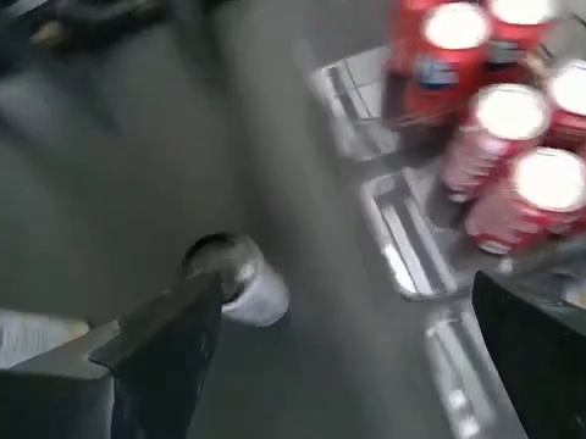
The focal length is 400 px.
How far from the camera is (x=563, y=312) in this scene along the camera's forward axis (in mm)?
77

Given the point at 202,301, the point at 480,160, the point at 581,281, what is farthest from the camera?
the point at 581,281

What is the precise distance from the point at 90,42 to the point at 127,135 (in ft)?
0.594

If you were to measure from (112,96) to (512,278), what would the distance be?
0.551 metres

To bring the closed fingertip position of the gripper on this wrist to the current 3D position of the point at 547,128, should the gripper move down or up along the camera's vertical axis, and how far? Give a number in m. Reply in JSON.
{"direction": "up", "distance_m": 0.098}

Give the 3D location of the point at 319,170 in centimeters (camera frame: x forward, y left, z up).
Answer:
(47.8, -3.2, 5.9)

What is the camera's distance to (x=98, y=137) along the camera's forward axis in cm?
53.5

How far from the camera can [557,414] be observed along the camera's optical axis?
0.240 feet

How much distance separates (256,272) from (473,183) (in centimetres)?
22.9

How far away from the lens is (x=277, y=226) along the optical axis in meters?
0.461

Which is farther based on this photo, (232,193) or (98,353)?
(232,193)

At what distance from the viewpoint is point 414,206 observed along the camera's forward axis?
444mm

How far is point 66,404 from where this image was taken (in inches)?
2.00

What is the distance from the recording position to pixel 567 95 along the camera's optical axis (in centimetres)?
32.4

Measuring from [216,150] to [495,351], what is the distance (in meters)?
0.453

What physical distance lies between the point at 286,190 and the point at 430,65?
0.206 meters

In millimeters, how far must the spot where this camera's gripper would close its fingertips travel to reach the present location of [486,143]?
273

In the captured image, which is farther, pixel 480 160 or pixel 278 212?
pixel 278 212

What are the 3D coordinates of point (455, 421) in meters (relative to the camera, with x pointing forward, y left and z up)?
(0.368, -0.155, -0.192)

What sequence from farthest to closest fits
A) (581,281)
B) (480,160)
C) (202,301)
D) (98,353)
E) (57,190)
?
(57,190) → (581,281) → (480,160) → (202,301) → (98,353)

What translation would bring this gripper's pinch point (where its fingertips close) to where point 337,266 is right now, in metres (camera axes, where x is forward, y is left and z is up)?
(0.327, -0.034, -0.033)

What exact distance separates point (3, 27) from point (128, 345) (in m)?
0.649

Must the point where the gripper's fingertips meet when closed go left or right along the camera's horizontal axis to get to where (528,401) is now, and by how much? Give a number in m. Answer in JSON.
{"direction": "right", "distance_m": 0.035}

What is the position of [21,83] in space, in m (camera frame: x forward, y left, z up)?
(0.584, 0.393, 0.197)

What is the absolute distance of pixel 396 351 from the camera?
1.304 feet

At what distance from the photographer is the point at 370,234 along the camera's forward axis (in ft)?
1.449
